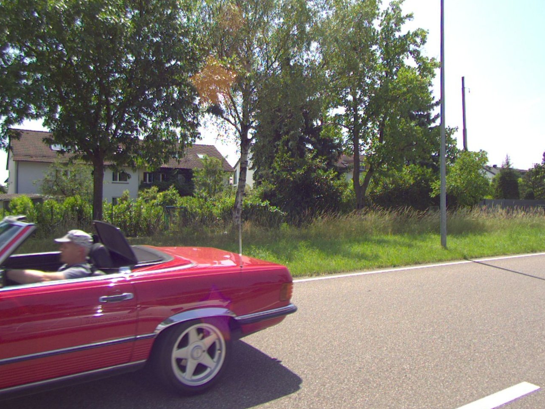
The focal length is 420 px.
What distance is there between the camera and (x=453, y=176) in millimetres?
25873

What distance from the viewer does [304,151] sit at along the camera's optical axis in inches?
954

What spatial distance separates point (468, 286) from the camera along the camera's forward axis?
24.4ft

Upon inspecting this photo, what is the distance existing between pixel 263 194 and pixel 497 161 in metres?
29.3

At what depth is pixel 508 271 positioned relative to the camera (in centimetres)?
910

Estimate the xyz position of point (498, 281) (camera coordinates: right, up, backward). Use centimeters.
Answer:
(403, -131, -799)

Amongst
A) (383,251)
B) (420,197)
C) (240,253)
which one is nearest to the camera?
(240,253)

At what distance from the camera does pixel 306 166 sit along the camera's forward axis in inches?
966

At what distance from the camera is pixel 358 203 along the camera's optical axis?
869 inches

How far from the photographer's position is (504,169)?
4365 centimetres

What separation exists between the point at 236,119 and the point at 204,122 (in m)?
3.29

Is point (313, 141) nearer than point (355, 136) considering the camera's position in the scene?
No

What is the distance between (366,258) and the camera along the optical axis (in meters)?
9.52

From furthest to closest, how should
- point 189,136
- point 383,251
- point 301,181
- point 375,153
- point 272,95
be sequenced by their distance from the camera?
point 301,181, point 375,153, point 189,136, point 272,95, point 383,251

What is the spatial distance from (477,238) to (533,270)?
4981mm

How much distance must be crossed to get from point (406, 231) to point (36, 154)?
123ft

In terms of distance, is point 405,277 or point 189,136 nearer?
point 405,277

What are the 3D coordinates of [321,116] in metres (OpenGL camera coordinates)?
(2.53, 4.44, -22.20)

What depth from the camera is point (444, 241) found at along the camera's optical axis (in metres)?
12.6

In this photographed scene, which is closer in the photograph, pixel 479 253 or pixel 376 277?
pixel 376 277

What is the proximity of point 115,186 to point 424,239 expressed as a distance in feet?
125

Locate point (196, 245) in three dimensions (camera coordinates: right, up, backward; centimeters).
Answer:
(-66, -33, -356)

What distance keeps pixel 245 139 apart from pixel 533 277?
11.7 meters
